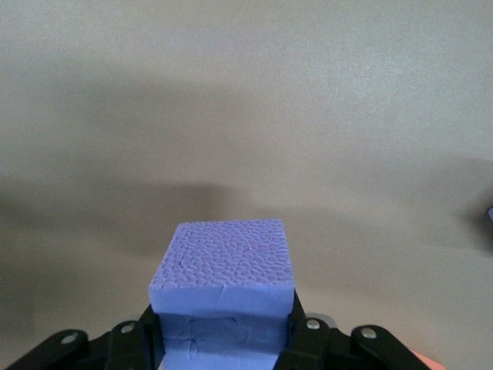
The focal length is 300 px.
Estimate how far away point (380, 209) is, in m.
0.252
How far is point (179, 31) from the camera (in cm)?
20.8
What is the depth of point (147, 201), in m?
0.250
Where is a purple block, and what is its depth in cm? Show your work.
Position in the image: (221, 289)
Edge pixels: (149, 294), (293, 294)
Span in the image = 293 - 149 = 144 px
Real span ≈ 5.7 cm
Distance = focal length * real span / span in the image = 300 * 5.7 / 144 = 11.9 cm
